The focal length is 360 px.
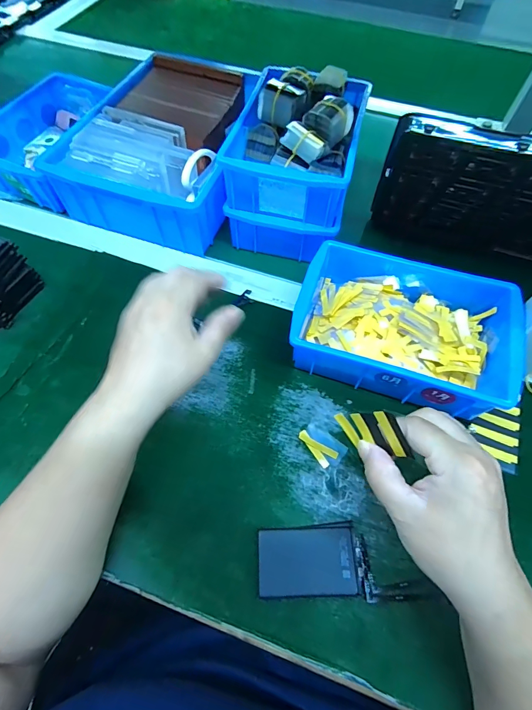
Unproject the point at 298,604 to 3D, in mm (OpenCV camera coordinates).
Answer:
(25, 194, 280)

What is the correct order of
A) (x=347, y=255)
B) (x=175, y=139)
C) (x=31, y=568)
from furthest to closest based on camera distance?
(x=175, y=139) → (x=347, y=255) → (x=31, y=568)

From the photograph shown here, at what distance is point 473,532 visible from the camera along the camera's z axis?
7.62 inches

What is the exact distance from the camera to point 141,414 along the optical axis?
0.247 meters

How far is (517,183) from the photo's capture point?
0.956 feet

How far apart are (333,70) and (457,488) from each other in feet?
1.495

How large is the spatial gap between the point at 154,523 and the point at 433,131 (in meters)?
0.371

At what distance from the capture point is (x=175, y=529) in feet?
0.993

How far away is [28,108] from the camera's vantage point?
51.7 centimetres

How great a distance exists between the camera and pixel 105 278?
434 millimetres

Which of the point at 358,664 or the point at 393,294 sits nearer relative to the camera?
the point at 358,664

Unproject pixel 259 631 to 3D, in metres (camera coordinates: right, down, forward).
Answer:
(-0.005, 0.207, 0.271)

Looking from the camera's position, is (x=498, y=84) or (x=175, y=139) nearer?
(x=175, y=139)

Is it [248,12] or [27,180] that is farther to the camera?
[248,12]

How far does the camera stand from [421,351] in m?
0.356

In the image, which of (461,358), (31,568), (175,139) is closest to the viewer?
(31,568)

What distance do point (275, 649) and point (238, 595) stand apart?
1.72 inches

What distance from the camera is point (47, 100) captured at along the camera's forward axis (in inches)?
21.02

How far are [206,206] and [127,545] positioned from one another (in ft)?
1.139

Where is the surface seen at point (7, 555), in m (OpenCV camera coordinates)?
(-0.163, 0.127, 0.227)

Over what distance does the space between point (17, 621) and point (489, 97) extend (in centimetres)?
101.4

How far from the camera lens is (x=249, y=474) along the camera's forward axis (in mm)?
324

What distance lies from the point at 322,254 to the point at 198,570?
310 millimetres
